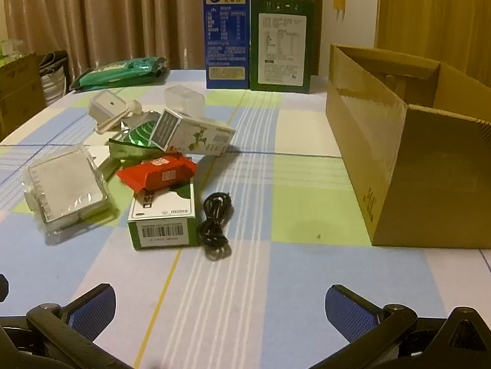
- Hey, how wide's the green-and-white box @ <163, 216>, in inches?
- 2.2 in
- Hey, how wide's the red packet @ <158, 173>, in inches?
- 1.1 in
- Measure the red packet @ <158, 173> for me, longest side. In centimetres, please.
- 6.7 cm
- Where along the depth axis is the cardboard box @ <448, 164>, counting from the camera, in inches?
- 8.1 in
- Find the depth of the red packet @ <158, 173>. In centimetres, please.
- 27.6 cm
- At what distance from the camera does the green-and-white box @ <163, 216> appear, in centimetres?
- 25.7 cm
